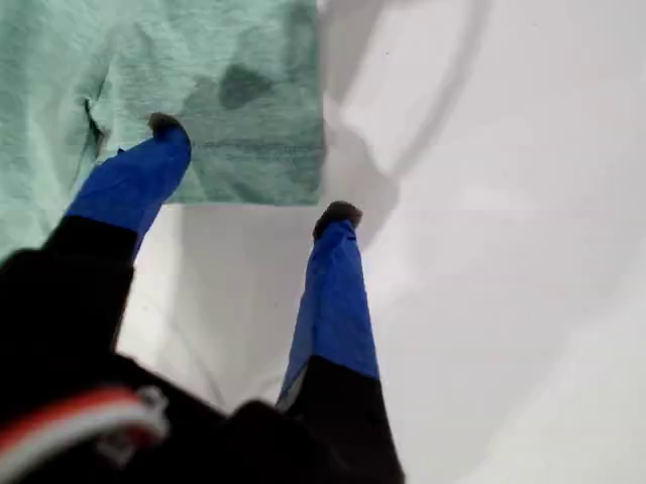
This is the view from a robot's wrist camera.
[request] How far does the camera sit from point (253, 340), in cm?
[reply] The depth is 26.6 cm.
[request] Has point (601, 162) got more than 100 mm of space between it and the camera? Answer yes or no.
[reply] yes
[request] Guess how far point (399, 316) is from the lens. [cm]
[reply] 24.1 cm.
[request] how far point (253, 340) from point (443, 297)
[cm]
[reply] My estimate is 10.3 cm.
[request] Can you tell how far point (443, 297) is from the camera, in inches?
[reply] Point (443, 297) sits about 9.2 in away.
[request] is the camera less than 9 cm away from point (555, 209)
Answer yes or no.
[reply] no
